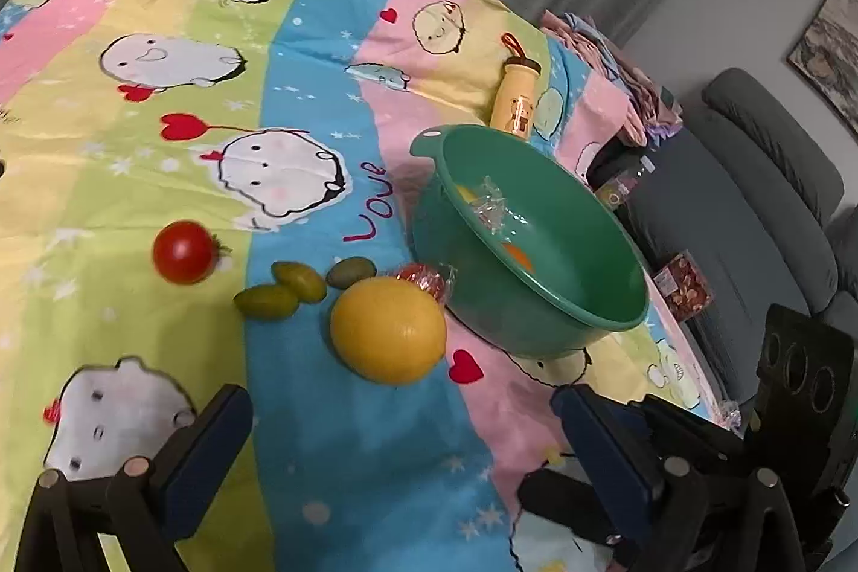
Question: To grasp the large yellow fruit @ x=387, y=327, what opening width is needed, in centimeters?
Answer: roughly 5.6 centimeters

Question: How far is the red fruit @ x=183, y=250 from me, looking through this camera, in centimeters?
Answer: roughly 15.3 centimeters

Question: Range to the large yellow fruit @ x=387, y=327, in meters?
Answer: roughly 0.165 meters

